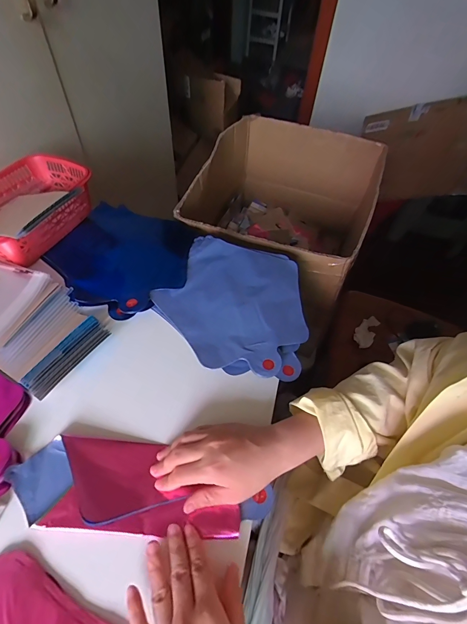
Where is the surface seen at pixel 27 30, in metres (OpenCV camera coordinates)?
(-0.349, -0.476, 0.541)

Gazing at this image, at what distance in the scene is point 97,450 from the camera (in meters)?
0.358

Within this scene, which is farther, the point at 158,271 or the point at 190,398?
the point at 158,271

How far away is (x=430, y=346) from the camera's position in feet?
1.211

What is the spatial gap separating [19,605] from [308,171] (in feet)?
3.595

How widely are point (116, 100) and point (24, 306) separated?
827 mm

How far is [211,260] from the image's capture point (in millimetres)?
540

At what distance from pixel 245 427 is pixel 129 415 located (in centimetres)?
14.9

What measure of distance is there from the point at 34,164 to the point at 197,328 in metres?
0.443

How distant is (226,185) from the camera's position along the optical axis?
102.5 centimetres

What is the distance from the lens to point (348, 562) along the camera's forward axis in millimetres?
366

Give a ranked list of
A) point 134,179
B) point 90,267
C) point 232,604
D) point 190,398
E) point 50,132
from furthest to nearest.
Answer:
point 134,179
point 50,132
point 90,267
point 190,398
point 232,604

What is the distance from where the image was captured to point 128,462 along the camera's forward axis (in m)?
0.356

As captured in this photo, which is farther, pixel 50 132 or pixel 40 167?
pixel 50 132

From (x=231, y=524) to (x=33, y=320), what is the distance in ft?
1.184

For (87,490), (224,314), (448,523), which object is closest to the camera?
(448,523)

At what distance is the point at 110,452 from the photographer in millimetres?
359

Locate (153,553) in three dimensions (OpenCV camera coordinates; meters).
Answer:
(-0.076, 0.227, 0.301)

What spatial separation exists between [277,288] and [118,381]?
0.904 feet

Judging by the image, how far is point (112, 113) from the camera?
38.99 inches

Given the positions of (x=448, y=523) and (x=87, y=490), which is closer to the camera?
(x=448, y=523)

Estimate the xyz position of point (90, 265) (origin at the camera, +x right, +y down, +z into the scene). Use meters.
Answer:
(-0.238, -0.077, 0.535)

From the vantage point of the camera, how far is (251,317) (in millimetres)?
477
